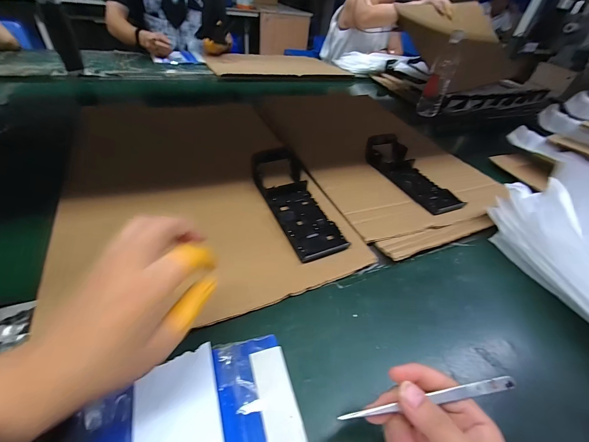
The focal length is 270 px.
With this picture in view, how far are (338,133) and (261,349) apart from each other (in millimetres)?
779

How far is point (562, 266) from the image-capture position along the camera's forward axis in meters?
0.355

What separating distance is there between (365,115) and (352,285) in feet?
2.351

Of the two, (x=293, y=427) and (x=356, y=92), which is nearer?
(x=293, y=427)

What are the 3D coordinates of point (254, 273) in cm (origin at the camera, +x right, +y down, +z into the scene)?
(-5.0, 6.5, 33.9)

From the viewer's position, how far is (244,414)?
9.24 inches

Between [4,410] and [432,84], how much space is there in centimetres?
104.9

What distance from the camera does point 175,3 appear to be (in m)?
1.243

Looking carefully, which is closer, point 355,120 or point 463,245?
point 463,245

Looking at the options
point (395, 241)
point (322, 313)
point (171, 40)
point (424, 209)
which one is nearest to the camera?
point (322, 313)

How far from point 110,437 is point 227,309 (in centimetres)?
13.4

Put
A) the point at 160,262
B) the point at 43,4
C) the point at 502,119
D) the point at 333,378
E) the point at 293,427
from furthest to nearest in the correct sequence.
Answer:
1. the point at 502,119
2. the point at 43,4
3. the point at 333,378
4. the point at 293,427
5. the point at 160,262

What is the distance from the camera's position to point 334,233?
1.294 ft

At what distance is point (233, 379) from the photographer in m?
0.253

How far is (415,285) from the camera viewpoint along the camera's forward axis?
1.219 ft

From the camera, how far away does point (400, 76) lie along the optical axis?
3.780 ft

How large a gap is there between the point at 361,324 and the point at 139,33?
130.3 cm

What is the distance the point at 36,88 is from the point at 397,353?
1202mm

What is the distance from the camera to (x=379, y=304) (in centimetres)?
34.0

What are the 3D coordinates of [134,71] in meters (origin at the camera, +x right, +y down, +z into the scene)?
(-0.526, -0.492, 0.894)

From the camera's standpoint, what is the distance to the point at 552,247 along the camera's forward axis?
14.35 inches

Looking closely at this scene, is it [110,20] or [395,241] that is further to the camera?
[110,20]

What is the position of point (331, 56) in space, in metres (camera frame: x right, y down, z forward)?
(0.216, -0.967, 1.599)
